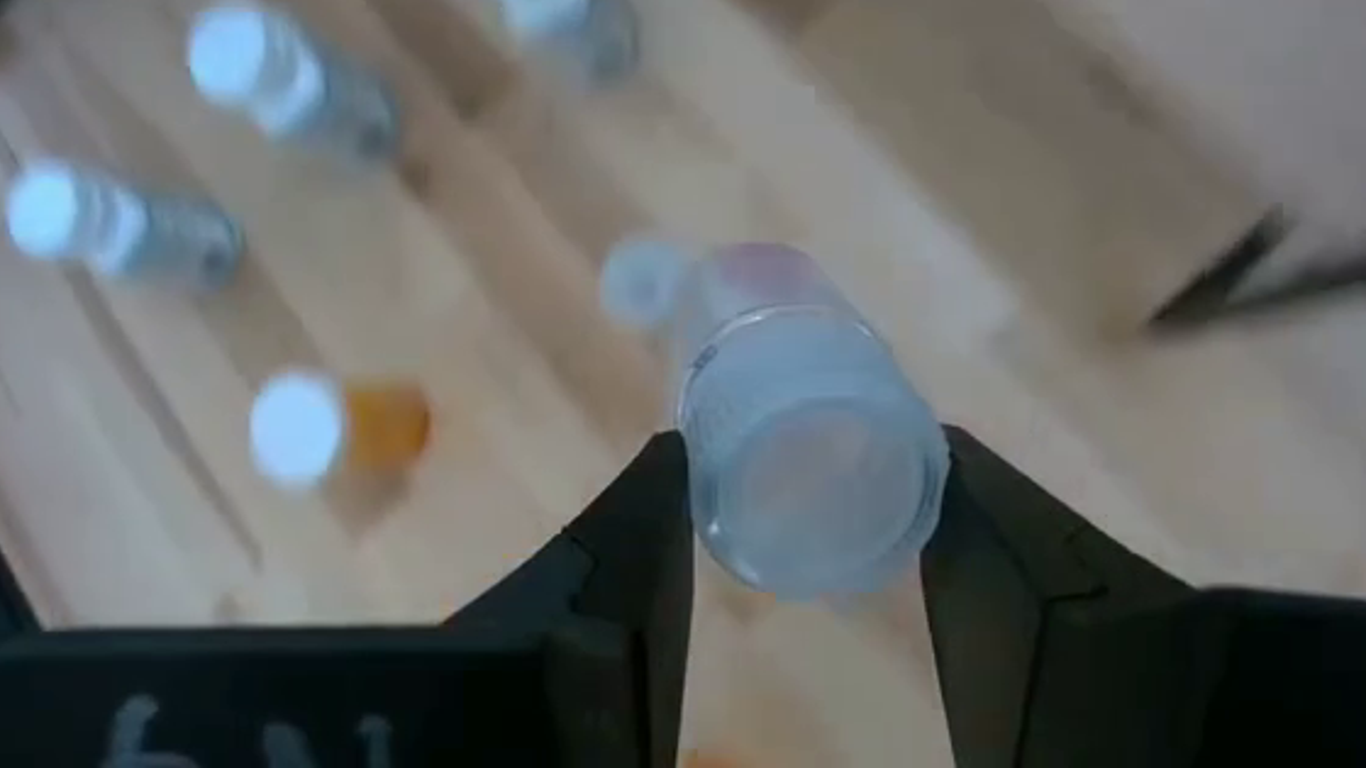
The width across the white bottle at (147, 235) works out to 4cm.
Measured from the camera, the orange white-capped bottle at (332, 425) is 32cm away.
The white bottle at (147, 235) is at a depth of 37cm.
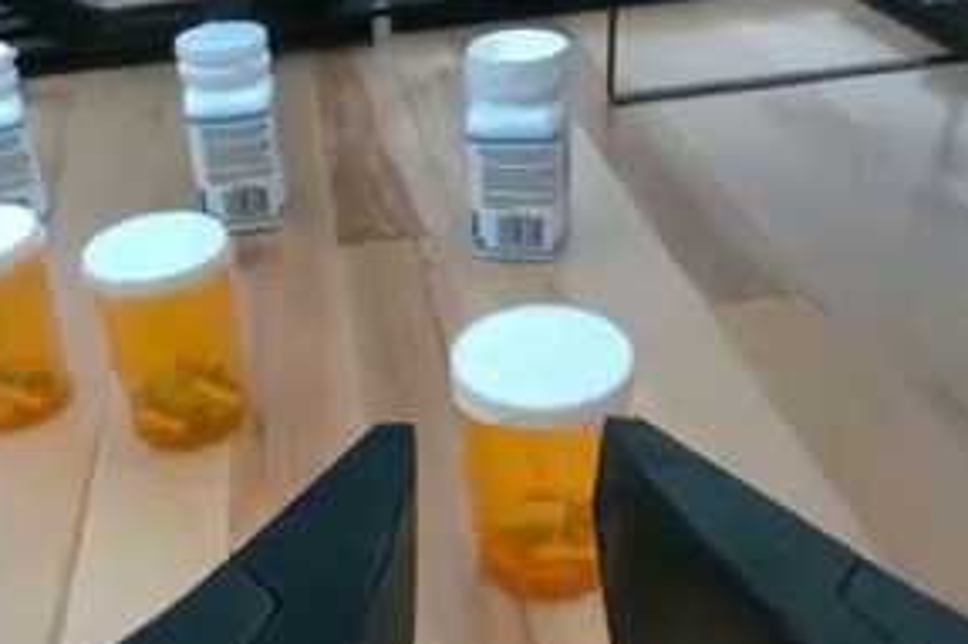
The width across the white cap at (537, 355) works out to 4cm.
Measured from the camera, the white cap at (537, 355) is 27cm away.
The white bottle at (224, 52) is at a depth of 46cm.
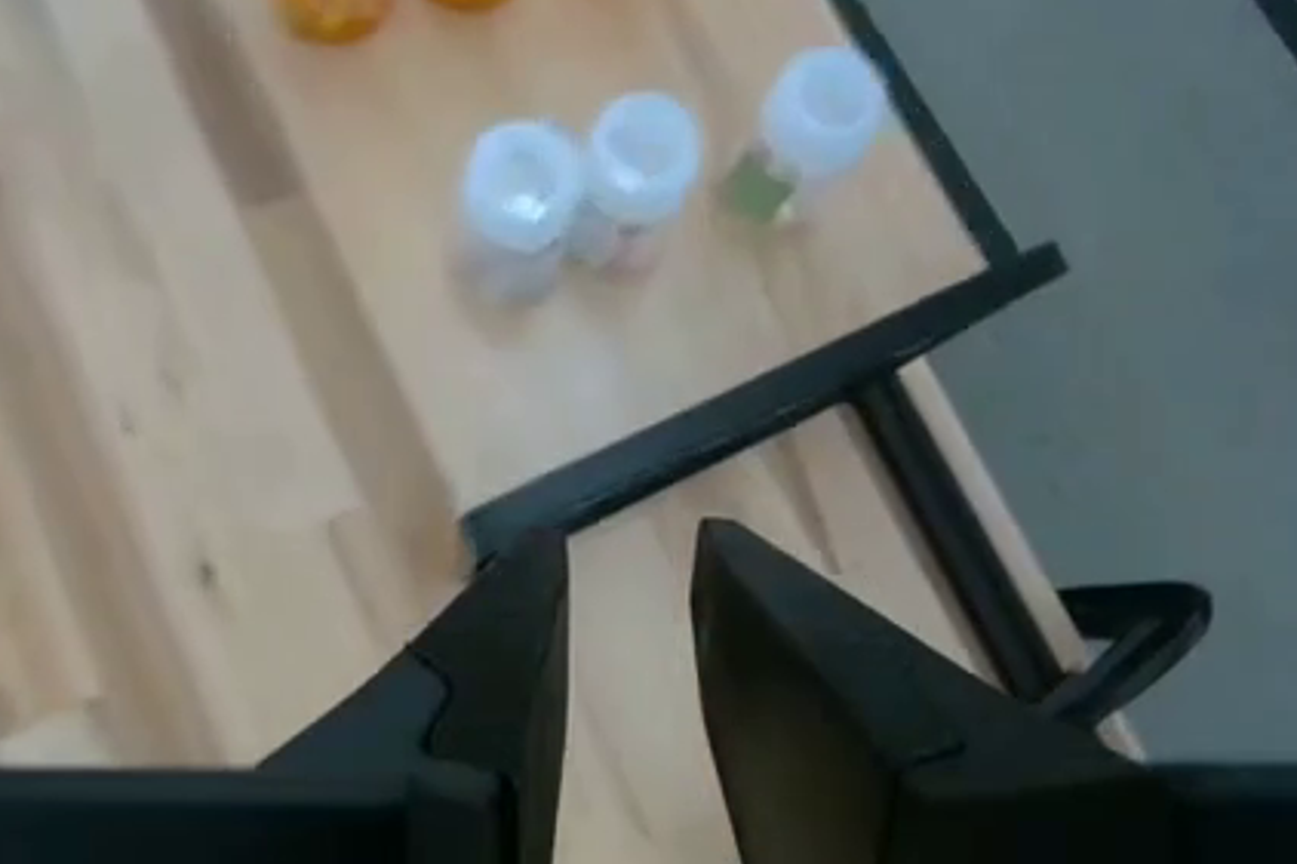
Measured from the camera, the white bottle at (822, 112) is 28cm away.
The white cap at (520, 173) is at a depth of 26cm.
